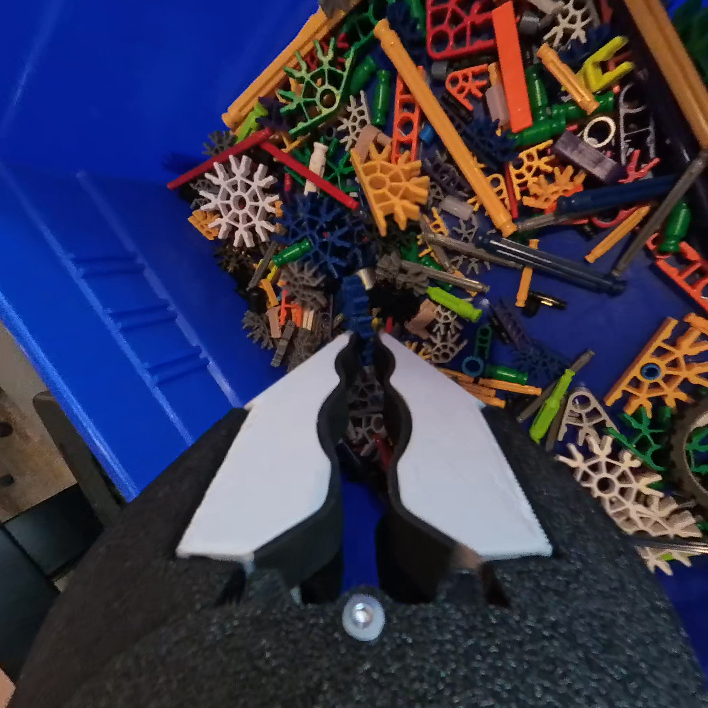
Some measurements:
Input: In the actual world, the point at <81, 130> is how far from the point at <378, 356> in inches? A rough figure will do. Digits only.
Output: 5
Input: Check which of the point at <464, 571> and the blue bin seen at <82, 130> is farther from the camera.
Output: blue bin seen at <82, 130>
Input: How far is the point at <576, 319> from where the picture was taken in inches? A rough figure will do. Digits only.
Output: 6
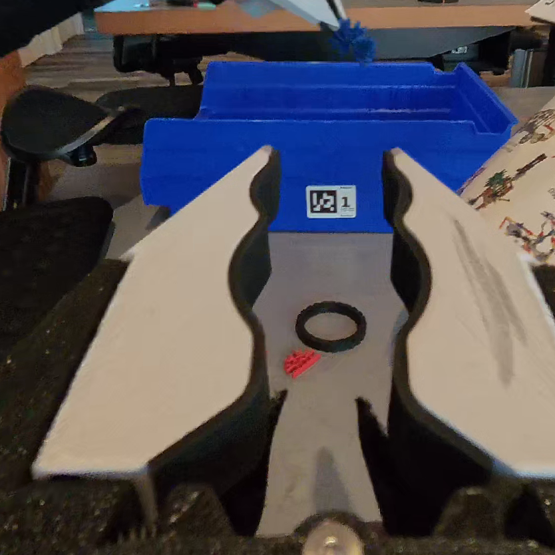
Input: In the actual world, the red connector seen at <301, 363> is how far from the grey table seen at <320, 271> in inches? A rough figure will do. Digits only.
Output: 4
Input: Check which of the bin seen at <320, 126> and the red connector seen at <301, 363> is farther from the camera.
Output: bin
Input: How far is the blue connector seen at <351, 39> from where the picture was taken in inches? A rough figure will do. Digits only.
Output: 14
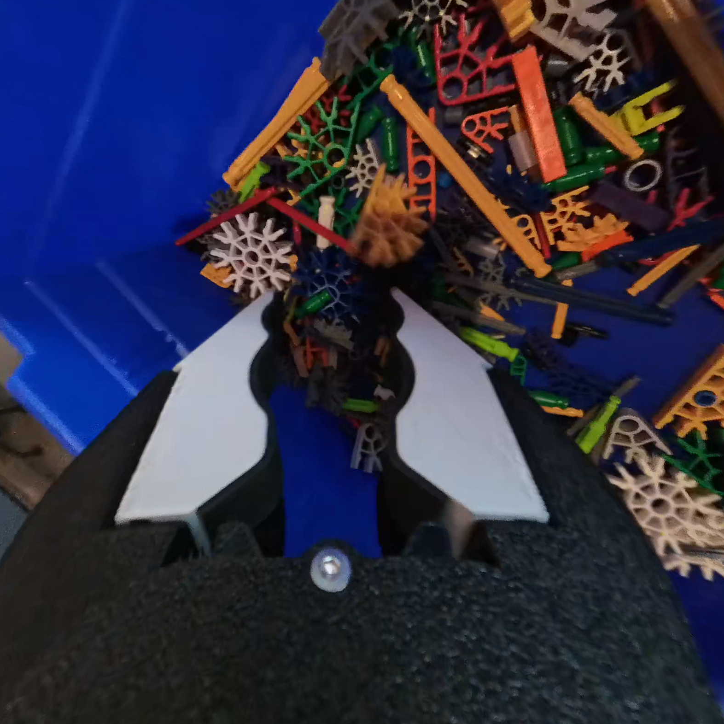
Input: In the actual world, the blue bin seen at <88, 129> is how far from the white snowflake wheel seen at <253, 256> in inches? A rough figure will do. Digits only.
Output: 3
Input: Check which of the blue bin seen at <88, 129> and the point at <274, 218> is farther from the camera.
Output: point at <274, 218>
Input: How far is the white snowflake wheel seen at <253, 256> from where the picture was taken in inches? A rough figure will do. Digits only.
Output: 7
